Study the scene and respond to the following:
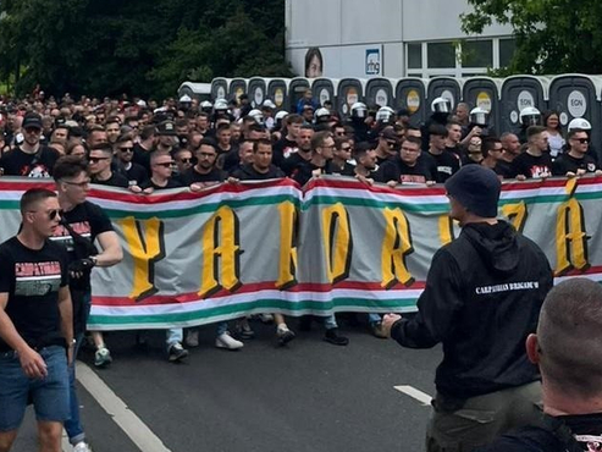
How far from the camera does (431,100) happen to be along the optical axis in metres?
24.7

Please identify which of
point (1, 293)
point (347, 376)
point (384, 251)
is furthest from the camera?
point (384, 251)

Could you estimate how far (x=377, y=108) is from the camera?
21.8m

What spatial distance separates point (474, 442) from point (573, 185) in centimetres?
754

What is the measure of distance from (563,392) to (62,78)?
4980 centimetres

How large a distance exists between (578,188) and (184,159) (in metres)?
3.86

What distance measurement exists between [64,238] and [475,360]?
276 cm

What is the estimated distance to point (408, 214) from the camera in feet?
36.3

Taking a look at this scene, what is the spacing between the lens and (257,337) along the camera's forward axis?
1070 centimetres

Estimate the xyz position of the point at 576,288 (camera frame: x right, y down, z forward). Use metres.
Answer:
(0.66, 0.15, 2.95)

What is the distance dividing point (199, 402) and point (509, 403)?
13.2 ft

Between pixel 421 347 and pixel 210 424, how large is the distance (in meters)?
3.17

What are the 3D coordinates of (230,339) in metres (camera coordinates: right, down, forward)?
(-0.60, 0.95, 10.29)

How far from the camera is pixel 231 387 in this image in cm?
883

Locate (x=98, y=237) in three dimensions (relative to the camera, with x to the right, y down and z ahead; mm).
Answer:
(-1195, 68, 7178)

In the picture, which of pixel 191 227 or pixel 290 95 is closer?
pixel 191 227

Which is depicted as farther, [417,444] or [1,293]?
[417,444]

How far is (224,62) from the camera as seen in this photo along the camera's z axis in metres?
44.9

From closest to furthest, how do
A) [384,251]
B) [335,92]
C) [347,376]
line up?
[347,376] → [384,251] → [335,92]

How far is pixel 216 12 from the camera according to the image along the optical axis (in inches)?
1866

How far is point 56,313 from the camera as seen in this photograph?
5.83 meters

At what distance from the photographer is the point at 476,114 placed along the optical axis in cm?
1857

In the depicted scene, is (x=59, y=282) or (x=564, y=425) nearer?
(x=564, y=425)
